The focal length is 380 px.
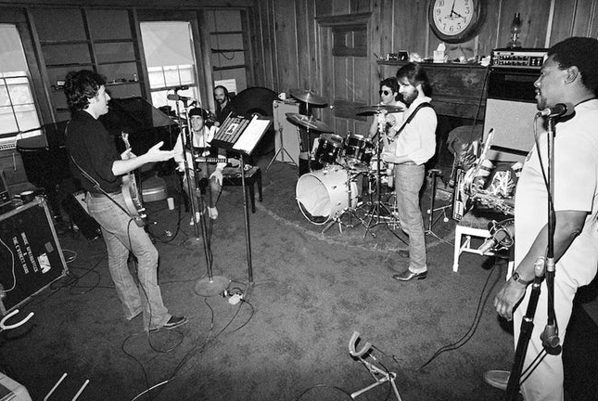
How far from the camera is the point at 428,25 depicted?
5.04 meters

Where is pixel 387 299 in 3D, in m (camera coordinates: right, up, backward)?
(0.78, -0.87, -3.38)

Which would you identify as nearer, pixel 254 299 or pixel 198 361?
pixel 198 361

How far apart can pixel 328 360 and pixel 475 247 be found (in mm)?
2342

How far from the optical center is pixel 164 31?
7.56m

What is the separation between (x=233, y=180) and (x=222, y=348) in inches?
105

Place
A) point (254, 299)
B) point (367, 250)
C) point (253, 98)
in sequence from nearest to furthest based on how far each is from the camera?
point (254, 299), point (367, 250), point (253, 98)

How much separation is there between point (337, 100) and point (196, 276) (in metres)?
4.17

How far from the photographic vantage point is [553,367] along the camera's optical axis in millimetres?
1798

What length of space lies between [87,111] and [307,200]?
2.81 meters

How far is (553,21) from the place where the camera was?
3.93m

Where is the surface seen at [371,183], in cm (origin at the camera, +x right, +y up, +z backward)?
(92, 22, -484)

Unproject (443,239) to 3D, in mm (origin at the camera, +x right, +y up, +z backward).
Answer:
(1661, -452, -4341)

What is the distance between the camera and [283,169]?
7025 millimetres

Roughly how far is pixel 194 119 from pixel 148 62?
3750 millimetres

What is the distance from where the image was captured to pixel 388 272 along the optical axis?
3.77 metres

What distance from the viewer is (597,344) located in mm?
2776

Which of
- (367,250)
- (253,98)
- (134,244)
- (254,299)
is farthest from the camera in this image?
(253,98)

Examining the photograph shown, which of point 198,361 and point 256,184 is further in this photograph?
point 256,184

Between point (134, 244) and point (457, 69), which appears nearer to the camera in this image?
point (134, 244)

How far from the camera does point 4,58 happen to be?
6.21m

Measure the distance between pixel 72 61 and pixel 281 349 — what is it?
640cm

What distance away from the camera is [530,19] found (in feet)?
13.4
